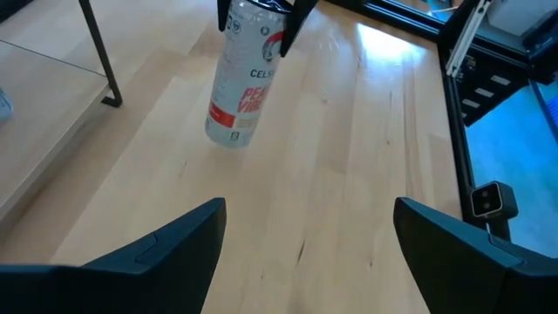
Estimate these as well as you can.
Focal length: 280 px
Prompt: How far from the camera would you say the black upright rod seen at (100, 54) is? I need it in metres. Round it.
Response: 0.30 metres

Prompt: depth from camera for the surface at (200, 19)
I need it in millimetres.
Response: 496 millimetres

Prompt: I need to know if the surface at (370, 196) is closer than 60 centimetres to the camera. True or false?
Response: true

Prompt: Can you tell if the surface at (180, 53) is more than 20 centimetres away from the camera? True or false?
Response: true

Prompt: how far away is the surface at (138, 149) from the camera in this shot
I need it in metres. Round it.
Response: 0.35 metres

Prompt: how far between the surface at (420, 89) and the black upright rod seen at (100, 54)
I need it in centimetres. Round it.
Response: 53 centimetres

